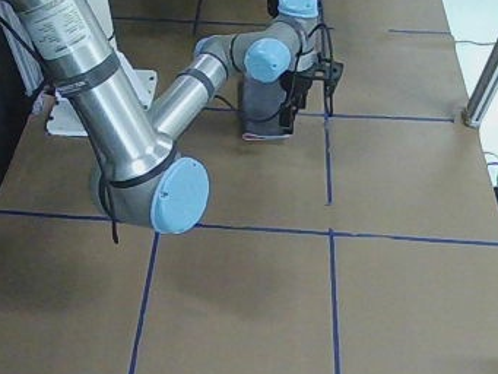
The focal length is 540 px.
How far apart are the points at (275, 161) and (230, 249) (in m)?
0.289
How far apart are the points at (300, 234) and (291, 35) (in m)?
0.435
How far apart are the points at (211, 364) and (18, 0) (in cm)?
70.7
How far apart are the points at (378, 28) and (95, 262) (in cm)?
117.4
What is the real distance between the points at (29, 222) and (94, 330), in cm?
33.4
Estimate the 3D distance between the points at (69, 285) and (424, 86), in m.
1.113
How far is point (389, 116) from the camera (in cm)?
146.9
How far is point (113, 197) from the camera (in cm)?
84.2
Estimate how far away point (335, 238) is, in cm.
123.3
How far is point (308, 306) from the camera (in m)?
1.128
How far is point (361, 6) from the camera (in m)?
1.771
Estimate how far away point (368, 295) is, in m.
1.146
